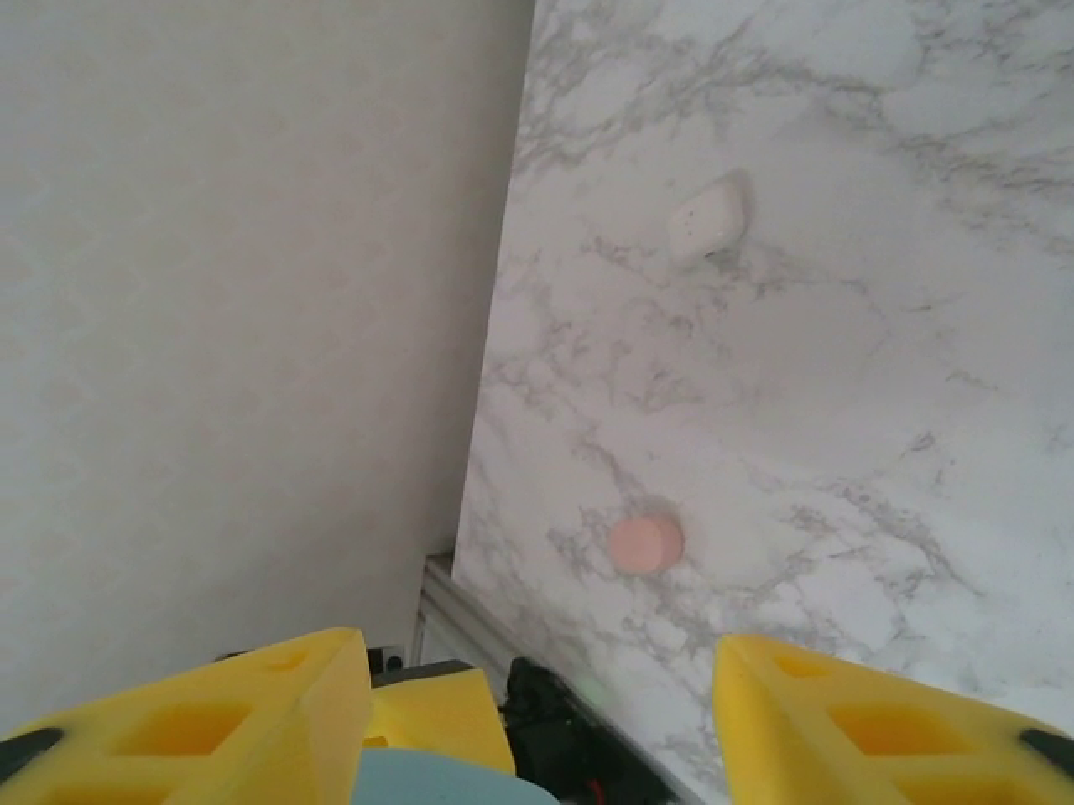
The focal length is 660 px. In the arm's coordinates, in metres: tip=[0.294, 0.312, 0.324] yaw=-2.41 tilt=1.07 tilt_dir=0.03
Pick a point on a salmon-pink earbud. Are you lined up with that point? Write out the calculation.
Salmon-pink earbud: pixel (645, 540)
Spot straight below the gripper: right of the picture
Gap right in the picture ~ -0.270 m
Gap up in the picture ~ -0.007 m
Picture right, in the arm's axes = (cos(yaw), sin(yaw)) = (cos(-2.41), sin(-2.41)) = (-0.744, -0.668)
Picture up, in the arm's axes = (-sin(yaw), cos(yaw)) = (0.668, -0.744)
Move = gap right * picture right + gap up * picture up = -0.270 * (-0.744, -0.668) + (-0.007) * (0.668, -0.744) = (0.196, 0.186) m
Goal = tip + move = (0.294, 0.312) + (0.196, 0.186) = (0.490, 0.498) m
Distance to move = sqrt(0.196**2 + 0.186**2) = 0.270 m
Lined up (within 0.02 m)? 0.270 >= 0.02, so no
